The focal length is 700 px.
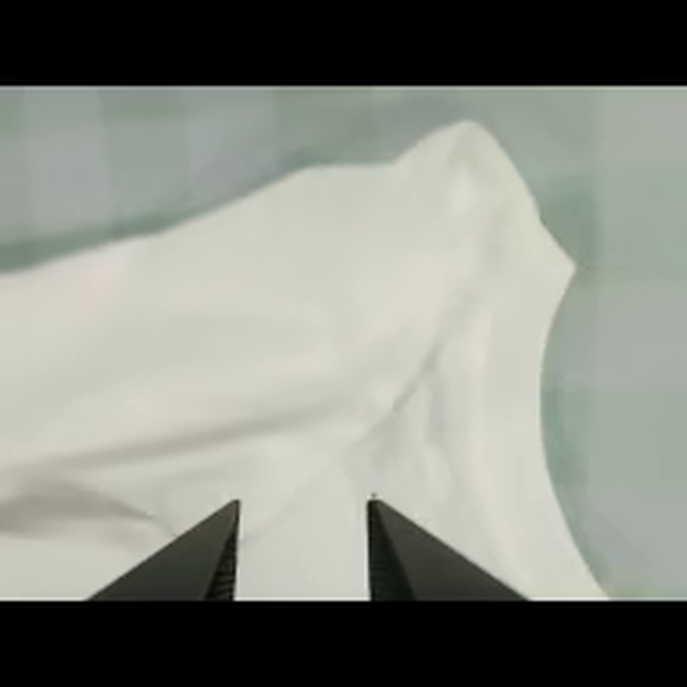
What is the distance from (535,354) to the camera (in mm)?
265

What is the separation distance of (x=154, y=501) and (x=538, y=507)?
0.166 metres

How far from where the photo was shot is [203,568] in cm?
14.8

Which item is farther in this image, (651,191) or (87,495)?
(87,495)

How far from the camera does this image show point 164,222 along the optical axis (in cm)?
30.3

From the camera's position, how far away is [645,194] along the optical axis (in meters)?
0.245

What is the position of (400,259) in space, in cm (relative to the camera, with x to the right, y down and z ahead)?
(4.0, -4.8, 27.5)

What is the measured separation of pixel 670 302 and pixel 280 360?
14.7cm

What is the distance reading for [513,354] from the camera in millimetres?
268

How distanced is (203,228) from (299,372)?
0.074m

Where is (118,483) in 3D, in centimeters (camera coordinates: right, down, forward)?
(-8.2, 4.6, 32.2)

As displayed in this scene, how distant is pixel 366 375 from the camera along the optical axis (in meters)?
0.283

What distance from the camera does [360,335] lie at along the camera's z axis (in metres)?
0.284

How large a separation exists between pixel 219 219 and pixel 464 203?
10.0cm

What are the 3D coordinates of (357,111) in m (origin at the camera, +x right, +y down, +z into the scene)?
(0.023, -0.105, 0.272)

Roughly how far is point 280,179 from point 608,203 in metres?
0.124

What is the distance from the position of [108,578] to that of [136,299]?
0.441ft

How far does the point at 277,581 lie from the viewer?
311 millimetres

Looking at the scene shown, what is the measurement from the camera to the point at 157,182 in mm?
301
